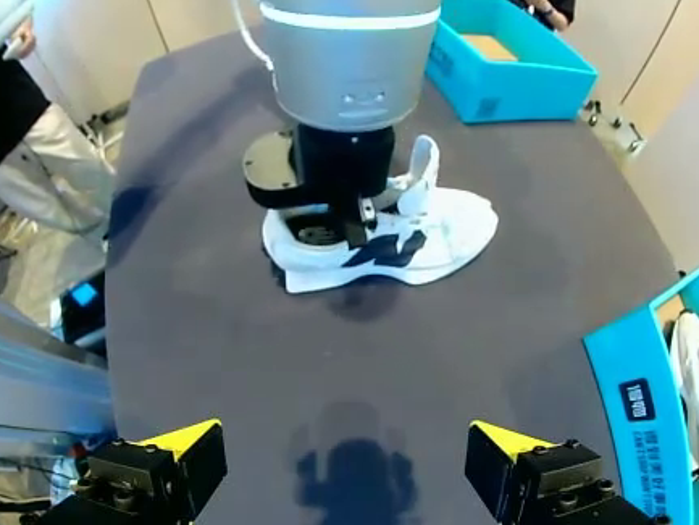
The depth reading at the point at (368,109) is 7.1 inches.
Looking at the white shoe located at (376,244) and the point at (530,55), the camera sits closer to the white shoe located at (376,244).
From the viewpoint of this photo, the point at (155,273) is 17.1 inches away.
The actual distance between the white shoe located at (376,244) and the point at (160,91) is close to 26.8 inches.
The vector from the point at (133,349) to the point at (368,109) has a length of 16.5 inches.
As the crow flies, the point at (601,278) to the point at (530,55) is 22.5 inches.
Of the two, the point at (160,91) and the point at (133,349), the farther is the point at (160,91).
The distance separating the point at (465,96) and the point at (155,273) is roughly 22.6 inches.
